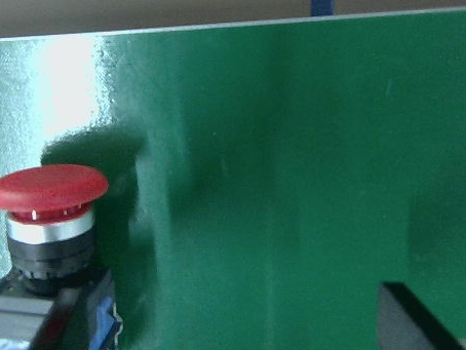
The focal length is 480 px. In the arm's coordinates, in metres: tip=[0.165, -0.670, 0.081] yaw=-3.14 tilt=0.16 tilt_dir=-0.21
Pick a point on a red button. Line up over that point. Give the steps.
Red button: pixel (55, 187)
Where the gripper would land: (232, 279)
Error right in the picture ≈ -0.054 m
Error up in the picture ≈ 0.038 m
Picture right, in the arm's axes = (cos(yaw), sin(yaw)) = (cos(-3.14), sin(-3.14)) = (-1.000, -0.002)
Picture up, in the arm's axes = (-sin(yaw), cos(yaw)) = (0.002, -1.000)
Move = error right · picture right + error up · picture up = -0.054 · (-1.000, -0.002) + 0.038 · (0.002, -1.000) = (0.054, -0.038) m
Goal = tip + move = (0.165, -0.670) + (0.054, -0.038) = (0.219, -0.708) m
Length of the move = √(0.054² + (-0.038)²) = 0.066 m
Lined up to begin with (within 0.02 m)? 0.066 ≥ 0.02, so no
